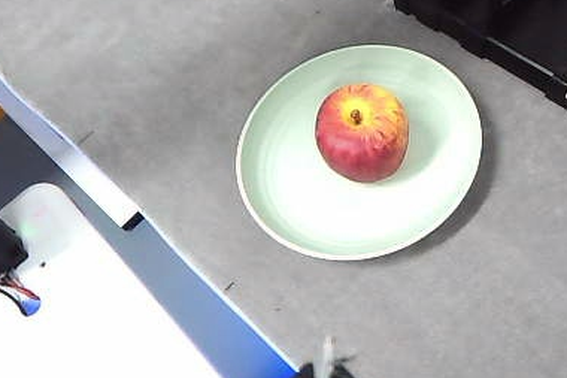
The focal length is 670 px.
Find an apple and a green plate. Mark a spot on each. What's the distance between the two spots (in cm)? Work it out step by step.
Apple: pixel (361, 118), depth ≈ 50.2 cm
Green plate: pixel (329, 215), depth ≈ 54.4 cm
Gap in the image plane ≈ 7.5 cm
Depth gap = 54.4 - 50.2 = 4.2 cm
Distance = √(gap in the image plane² + depth gap²) = √(7.5² + 4.2²) = 8.6 cm
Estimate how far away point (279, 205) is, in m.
0.55
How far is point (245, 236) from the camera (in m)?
0.56
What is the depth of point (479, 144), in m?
0.52
